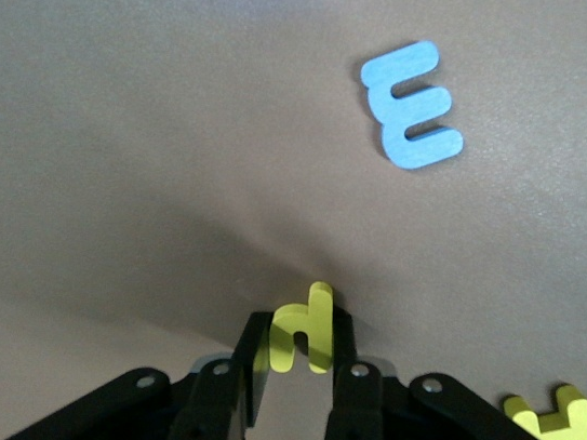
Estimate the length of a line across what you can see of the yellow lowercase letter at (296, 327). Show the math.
Actual size ≈ 2.2 cm
Endpoints: (270, 327), (332, 327)
Size in the image = 332 − 270 = 62 px
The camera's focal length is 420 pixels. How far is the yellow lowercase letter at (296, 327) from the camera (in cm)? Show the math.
Depth = focal length × actual size / size in the image = 420 × 2.2 / 62 = 14.9 cm
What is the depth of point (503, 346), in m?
0.156
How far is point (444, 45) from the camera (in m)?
0.131
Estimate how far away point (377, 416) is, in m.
0.091
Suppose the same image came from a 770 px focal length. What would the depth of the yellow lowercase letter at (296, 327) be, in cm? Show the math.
Depth = focal length × actual size / size in the image = 770 × 2.2 / 62 = 27.3 cm
